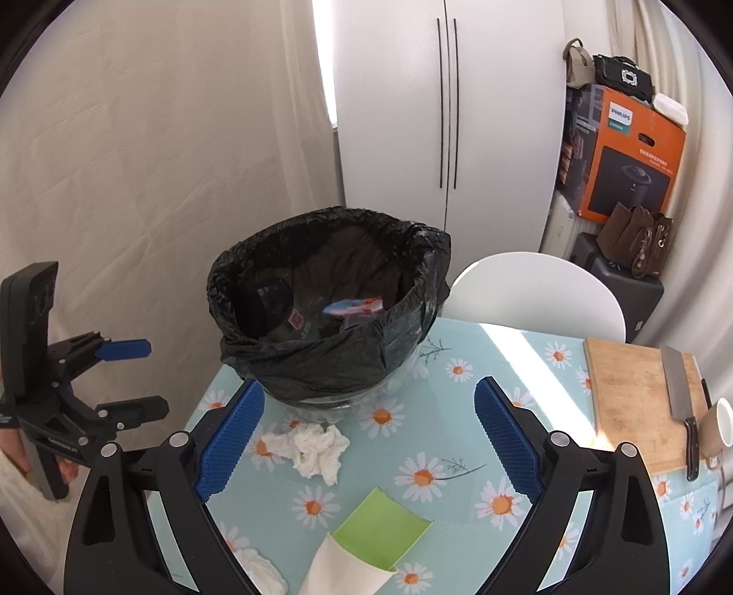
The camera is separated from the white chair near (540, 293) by 17.7 inches.
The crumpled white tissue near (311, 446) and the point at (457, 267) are 51.6 inches apart.
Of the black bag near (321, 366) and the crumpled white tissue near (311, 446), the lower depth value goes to the black bag.
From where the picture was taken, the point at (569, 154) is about 32.0 inches away.
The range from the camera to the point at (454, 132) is 37.8 inches.
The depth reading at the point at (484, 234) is 48.7 inches.
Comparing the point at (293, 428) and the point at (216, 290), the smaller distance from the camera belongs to the point at (216, 290).
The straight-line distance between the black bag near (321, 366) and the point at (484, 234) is 49.2 inches.
